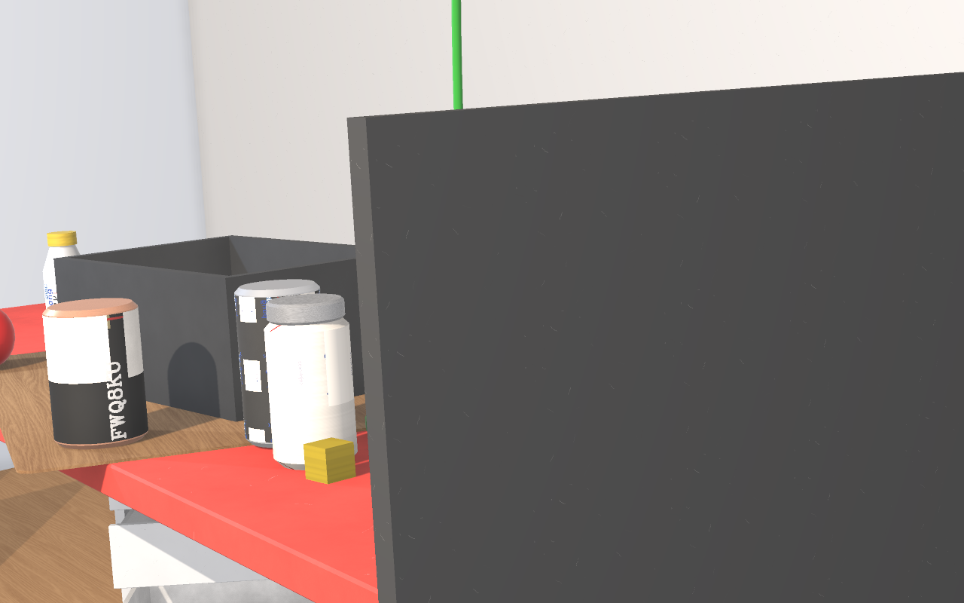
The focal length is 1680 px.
(1) Which lies at the greater depth: the jar at (308, 374) or the point at (221, 365)? Return JSON.
Solution: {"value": "point at (221, 365)"}
(2) The can at (96, 373) is further than the point at (725, 335) by how much? Report lengths in centimetres. Return JSON.
Solution: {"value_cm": 30.0}
(3) Depth reading at the point at (343, 349)? Report lengths in centimetres. Return JSON.
Solution: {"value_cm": 121.8}
(4) please estimate depth for the block at (329, 460)
Report lengths in centimetres. Return JSON.
Solution: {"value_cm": 117.6}
(5) Can you tell me which is farther away, the point at (154, 356) or the point at (327, 457)? Return JSON.
Solution: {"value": "point at (154, 356)"}
(6) Tell me the distance from the viewpoint to the point at (502, 375). Report lengths in centimetres. Return JSON.
Solution: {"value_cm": 91.9}
